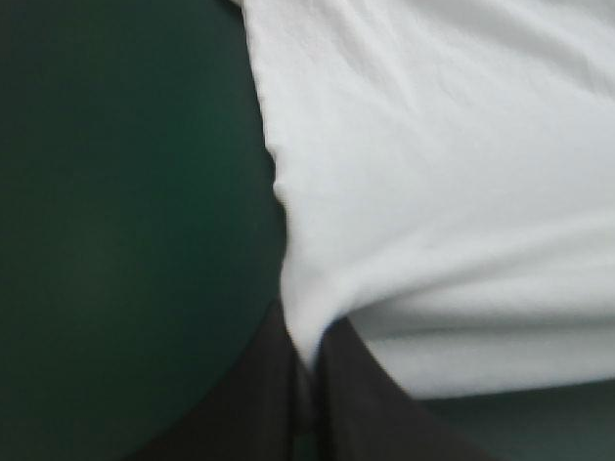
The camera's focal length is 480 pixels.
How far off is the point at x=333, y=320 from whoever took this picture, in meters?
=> Roughly 0.104 m.
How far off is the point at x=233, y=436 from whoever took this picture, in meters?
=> Roughly 0.066 m.
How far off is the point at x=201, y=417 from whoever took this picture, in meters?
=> Roughly 0.071 m.
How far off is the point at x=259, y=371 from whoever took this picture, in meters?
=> Roughly 0.084 m.
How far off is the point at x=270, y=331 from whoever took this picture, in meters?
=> Roughly 0.098 m.
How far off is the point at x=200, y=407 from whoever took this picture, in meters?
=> Roughly 0.074 m.
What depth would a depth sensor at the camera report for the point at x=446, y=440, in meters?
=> Roughly 0.065 m.
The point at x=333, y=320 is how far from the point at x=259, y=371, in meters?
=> Roughly 0.024 m.
